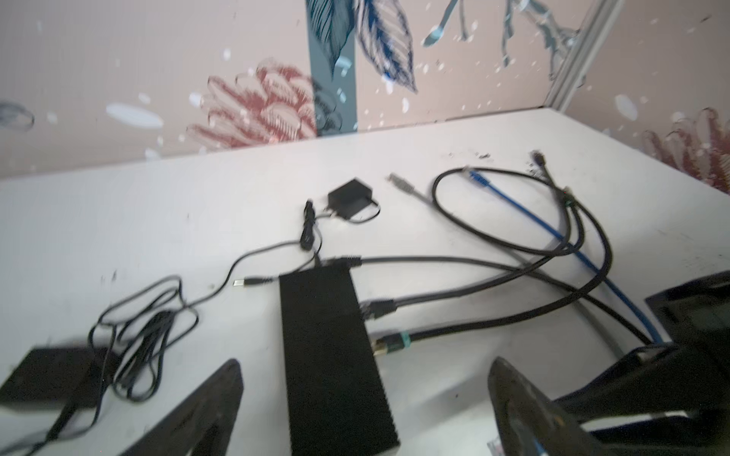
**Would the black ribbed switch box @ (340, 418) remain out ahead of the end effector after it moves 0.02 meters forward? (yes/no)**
yes

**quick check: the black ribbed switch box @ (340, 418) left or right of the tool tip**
left

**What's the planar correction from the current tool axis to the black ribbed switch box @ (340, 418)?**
0.013 meters left, 0.093 meters down

